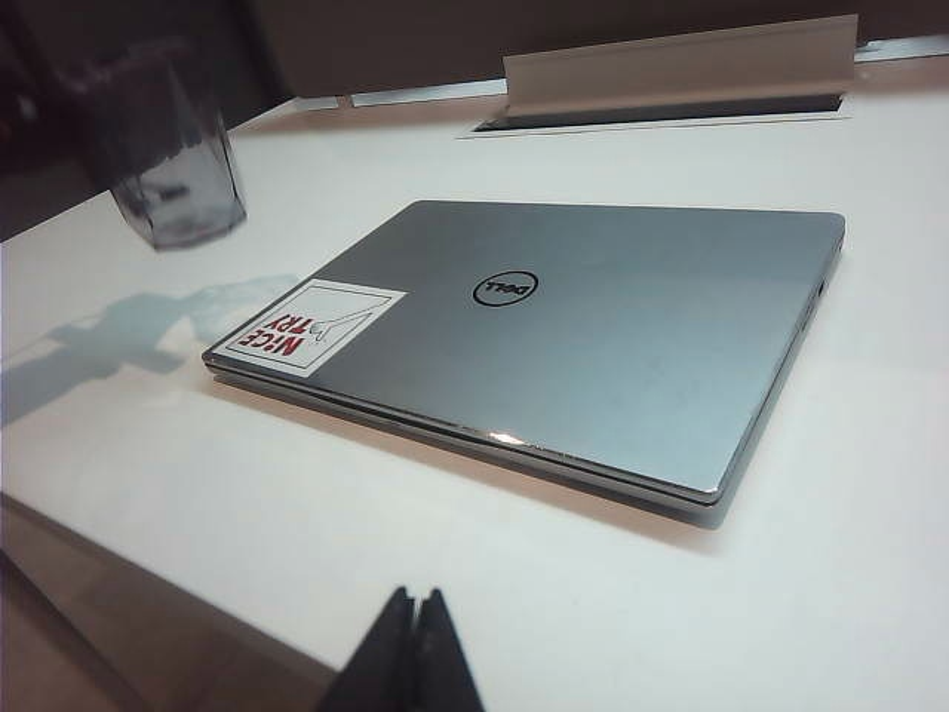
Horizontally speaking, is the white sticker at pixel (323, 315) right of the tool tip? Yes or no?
No
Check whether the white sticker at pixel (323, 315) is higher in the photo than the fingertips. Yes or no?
Yes
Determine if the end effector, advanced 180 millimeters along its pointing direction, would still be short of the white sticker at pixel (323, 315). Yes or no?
Yes
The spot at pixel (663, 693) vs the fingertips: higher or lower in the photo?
Lower
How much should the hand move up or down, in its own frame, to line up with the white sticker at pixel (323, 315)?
Down by 122 millimeters
